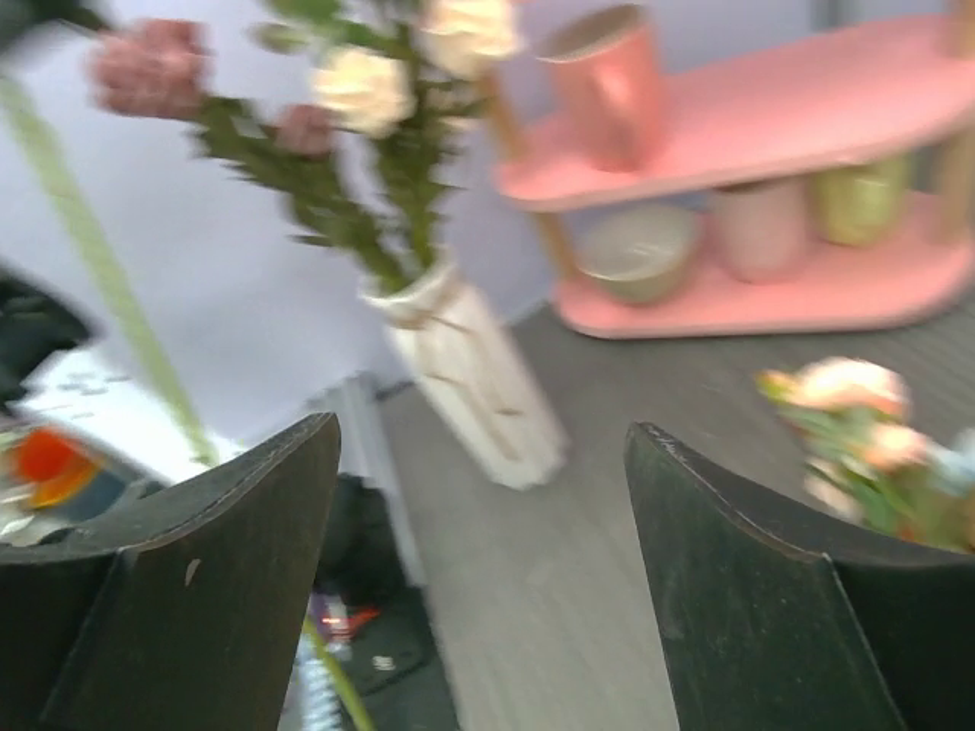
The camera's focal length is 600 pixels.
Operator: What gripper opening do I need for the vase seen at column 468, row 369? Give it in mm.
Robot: About 83mm, judging by the image.
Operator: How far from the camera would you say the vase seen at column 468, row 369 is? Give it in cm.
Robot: It's 45.0cm away.
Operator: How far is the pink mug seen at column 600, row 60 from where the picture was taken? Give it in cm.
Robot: 40.9cm from the camera.
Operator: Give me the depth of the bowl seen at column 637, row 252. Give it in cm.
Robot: That's 61.9cm.
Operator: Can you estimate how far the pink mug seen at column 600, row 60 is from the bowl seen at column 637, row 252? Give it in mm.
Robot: roughly 242mm
